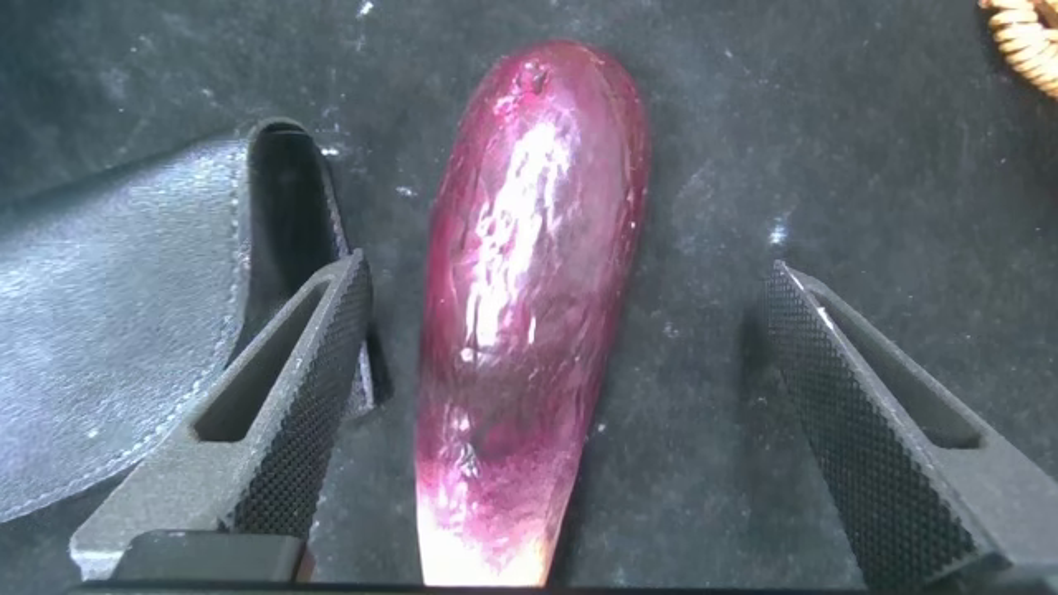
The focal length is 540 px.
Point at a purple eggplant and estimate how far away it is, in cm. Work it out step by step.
Position in the image: (521, 298)
Endpoints: (425, 297), (613, 337)
Apparent size = √((613 − 425)² + (337 − 297)²) = 192 px
Actual size ≈ 4.1 cm
Distance from the camera = focal length × actual size / apparent size = 540 × 4.1 / 192 = 11.5 cm
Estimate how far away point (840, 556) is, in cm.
15.1
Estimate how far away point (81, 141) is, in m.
0.13
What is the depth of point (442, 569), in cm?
12.1
